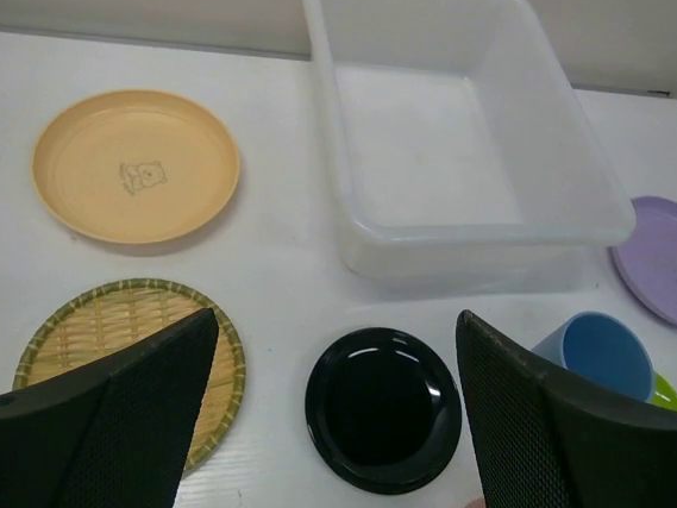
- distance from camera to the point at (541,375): 3.6 inches
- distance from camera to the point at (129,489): 3.6 inches
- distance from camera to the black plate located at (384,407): 16.9 inches
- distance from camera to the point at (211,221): 19.5 inches
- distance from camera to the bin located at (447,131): 25.2 inches
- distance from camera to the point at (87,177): 19.1 inches
